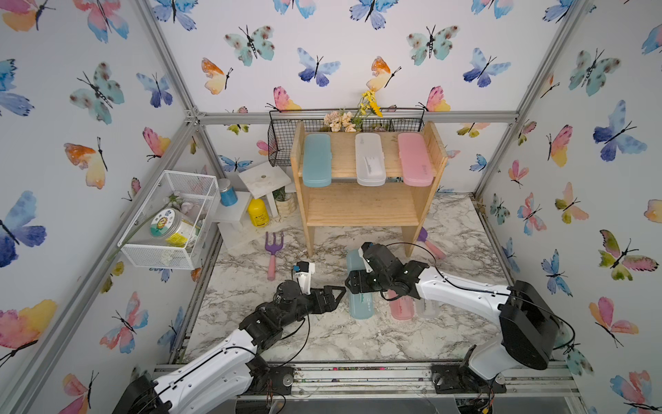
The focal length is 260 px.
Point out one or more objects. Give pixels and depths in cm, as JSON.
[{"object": "small potted plant", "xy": [285, 201], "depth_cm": 108.7}, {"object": "blue tin can", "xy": [228, 196], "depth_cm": 95.1}, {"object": "artificial flower bunch", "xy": [342, 120], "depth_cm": 82.5}, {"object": "aluminium base rail", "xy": [403, 380], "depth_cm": 76.3}, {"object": "yellow bottle", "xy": [259, 214], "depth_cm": 103.7}, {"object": "black wire basket", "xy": [280, 131], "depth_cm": 97.8}]
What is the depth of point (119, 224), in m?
0.62
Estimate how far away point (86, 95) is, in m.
0.60
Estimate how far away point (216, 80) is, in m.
0.88
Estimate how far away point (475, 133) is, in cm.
103.8
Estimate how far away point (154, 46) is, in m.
0.77
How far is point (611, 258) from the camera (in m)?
0.64
